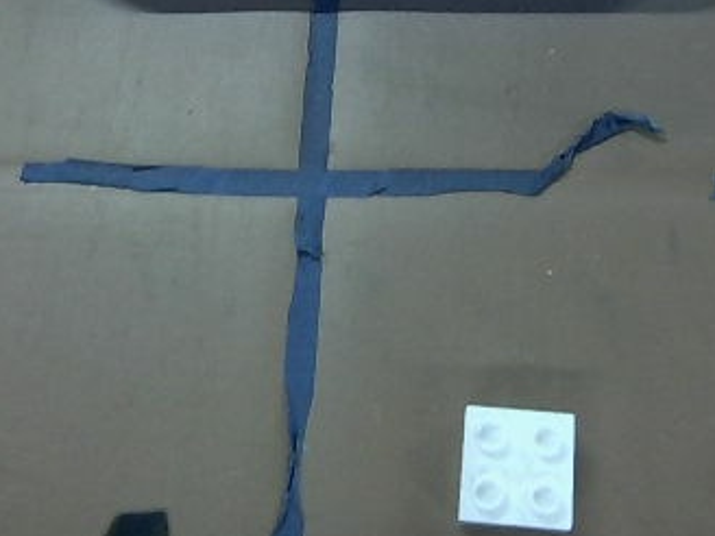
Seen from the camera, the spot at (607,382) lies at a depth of 31.4 cm.
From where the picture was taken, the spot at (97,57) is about 36.5 cm away.
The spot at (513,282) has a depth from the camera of 32.6 cm.
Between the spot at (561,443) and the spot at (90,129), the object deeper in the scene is the spot at (90,129).
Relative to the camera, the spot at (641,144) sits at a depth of 33.4 cm.
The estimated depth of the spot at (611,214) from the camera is 32.9 cm.
